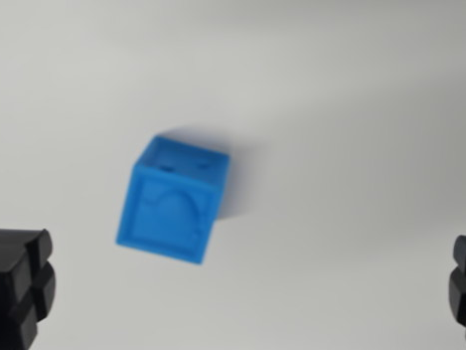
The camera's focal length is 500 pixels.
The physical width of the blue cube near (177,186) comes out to 53 millimetres.
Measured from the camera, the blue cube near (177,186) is 294 millimetres away.
